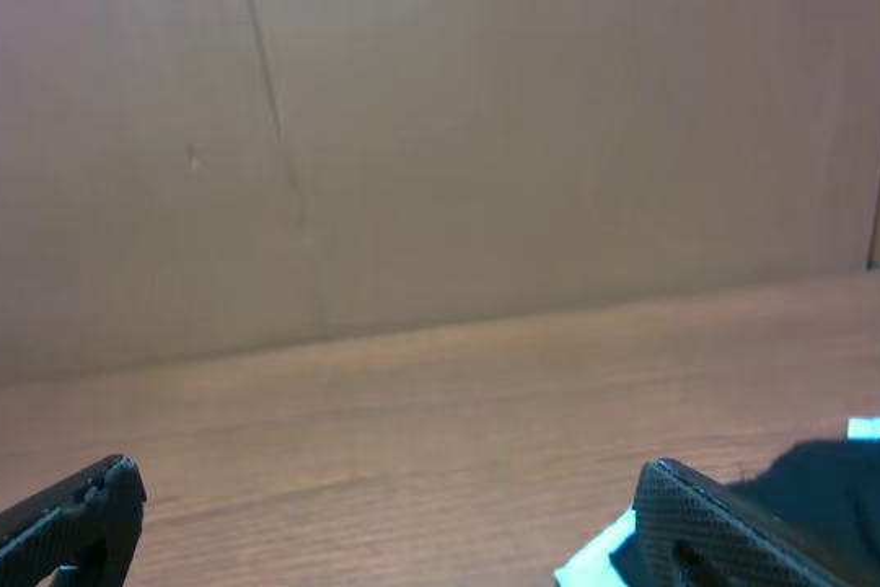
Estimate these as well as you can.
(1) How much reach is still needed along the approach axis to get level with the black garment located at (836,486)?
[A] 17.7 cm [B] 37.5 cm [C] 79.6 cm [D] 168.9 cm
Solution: A
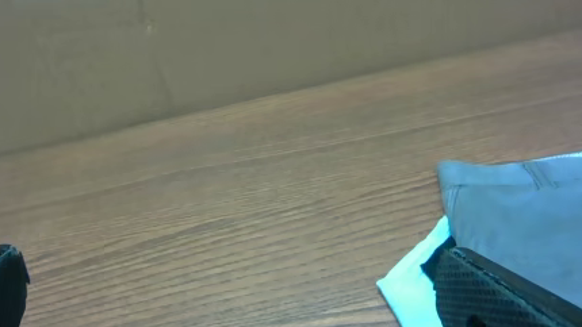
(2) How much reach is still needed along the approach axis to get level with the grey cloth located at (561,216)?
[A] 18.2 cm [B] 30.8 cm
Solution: A
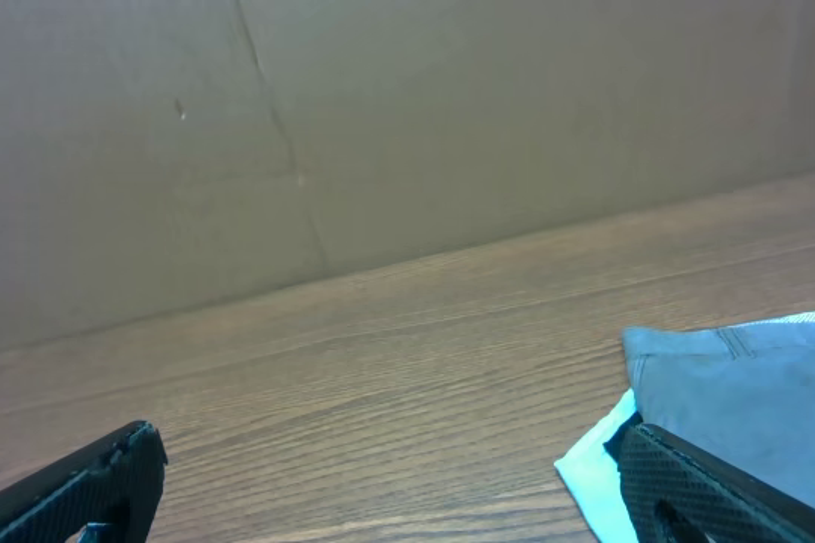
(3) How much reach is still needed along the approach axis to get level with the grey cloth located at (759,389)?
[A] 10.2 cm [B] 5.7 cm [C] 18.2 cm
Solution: C
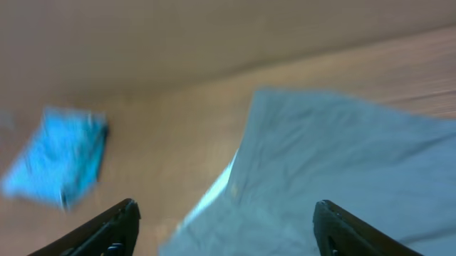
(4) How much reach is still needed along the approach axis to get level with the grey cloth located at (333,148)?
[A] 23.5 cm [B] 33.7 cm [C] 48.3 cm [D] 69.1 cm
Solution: B
